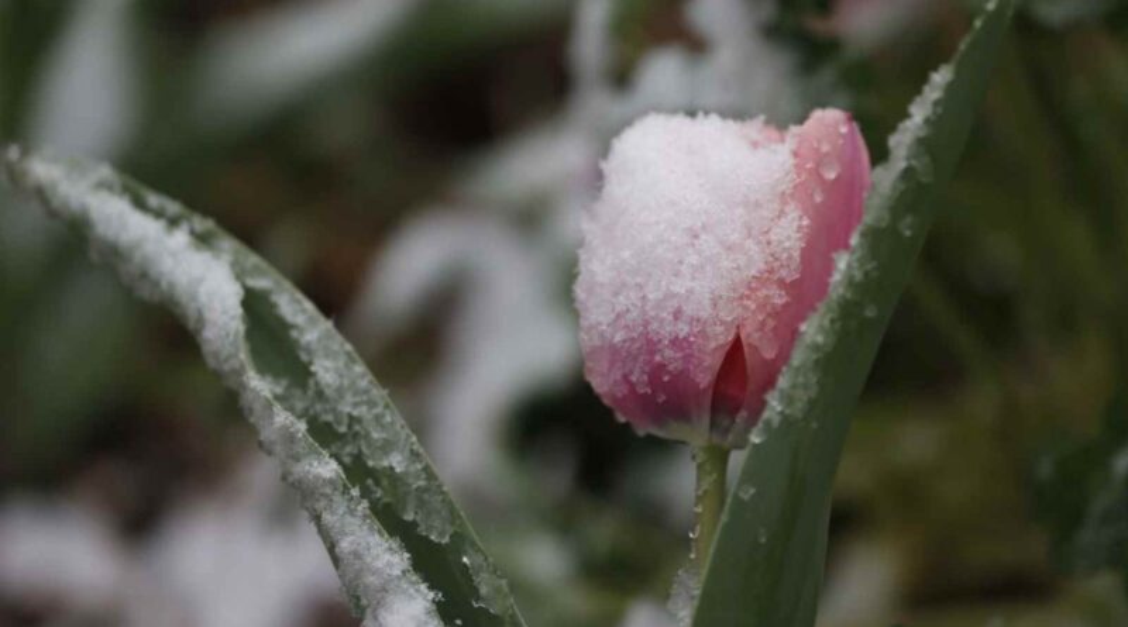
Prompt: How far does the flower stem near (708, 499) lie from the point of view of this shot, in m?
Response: 0.371 m

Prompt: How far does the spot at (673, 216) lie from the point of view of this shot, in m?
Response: 0.360 m

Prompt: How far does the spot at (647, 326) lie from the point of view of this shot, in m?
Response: 0.359 m

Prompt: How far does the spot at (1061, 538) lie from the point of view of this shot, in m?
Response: 0.485 m

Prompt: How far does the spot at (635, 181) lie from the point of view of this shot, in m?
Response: 0.366 m

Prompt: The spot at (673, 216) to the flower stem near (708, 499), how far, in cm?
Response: 4.6 cm

